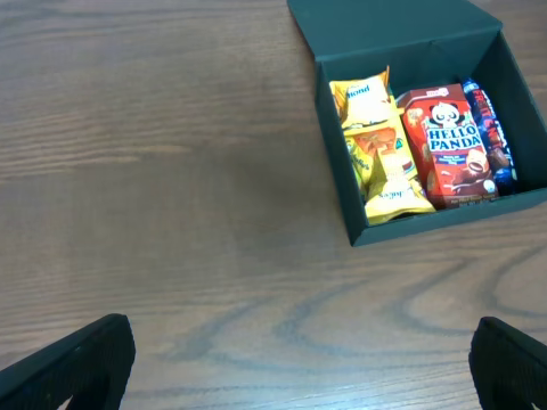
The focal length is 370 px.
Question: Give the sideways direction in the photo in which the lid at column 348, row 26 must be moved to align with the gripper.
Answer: Left.

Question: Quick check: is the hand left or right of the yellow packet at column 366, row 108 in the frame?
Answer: Left.

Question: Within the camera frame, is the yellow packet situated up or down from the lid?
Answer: Down.

